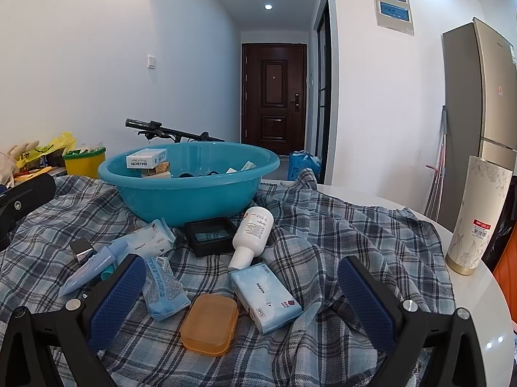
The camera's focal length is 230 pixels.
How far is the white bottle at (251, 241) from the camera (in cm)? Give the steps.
True size ≈ 3.7 cm
Endpoints: (235, 235), (264, 246)
Apparent size = √((264 − 235)² + (246 − 235)²) = 31 px
Distance = focal length × true size ÷ apparent size = 230 × 3.7 ÷ 31 = 27.5 cm
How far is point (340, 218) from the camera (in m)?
0.355
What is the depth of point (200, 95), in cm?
223.2
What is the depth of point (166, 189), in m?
0.273
